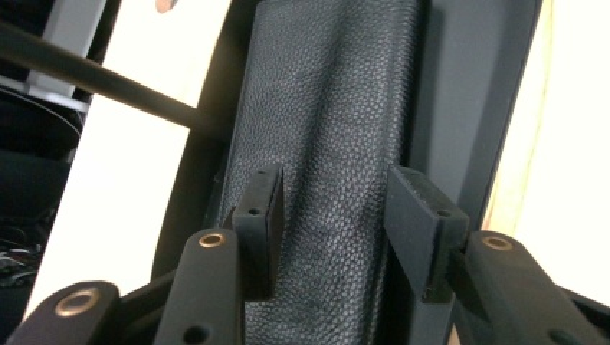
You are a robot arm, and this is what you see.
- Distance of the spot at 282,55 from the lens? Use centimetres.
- 17.2 cm.
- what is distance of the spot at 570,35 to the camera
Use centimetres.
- 12.6 cm.
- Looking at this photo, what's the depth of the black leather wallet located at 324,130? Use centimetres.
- 15.1 cm.
